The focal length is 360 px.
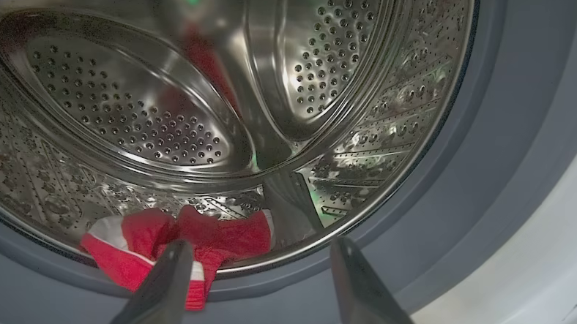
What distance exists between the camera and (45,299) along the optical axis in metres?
0.214

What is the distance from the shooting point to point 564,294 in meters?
0.176

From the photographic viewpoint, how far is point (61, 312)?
0.212 meters

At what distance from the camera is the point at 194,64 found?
372mm

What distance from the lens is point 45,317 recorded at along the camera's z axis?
0.669 ft
